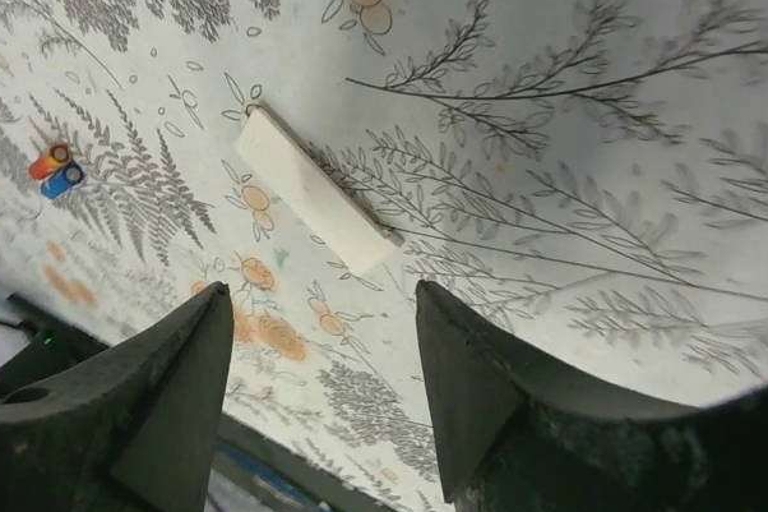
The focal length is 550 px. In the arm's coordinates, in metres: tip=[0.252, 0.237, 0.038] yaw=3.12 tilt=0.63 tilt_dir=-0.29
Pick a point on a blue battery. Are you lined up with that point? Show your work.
Blue battery: at (68, 175)
Going straight down, the gripper lands at: (382, 231)
Error right in the image ≈ -0.176 m
Error up in the image ≈ -0.049 m, after correcting for the viewing angle (in raw pixels, the point is above the landing spot)
Image right, in the arm's axes = (cos(yaw), sin(yaw)) = (cos(3.12), sin(3.12)) = (-1.000, 0.022)
Image up, in the arm's axes = (-sin(yaw), cos(yaw)) = (-0.022, -1.000)
Move = error right × image right + error up × image up = -0.176 × (-1.000, 0.022) + (-0.049) × (-0.022, -1.000) = (0.177, 0.045) m
New position = tip + move = (0.252, 0.237) + (0.177, 0.045) = (0.429, 0.282) m
Distance to move = √(0.177² + 0.045²) = 0.183 m
Lined up (within 0.02 m)? 0.183 ≥ 0.02, so no
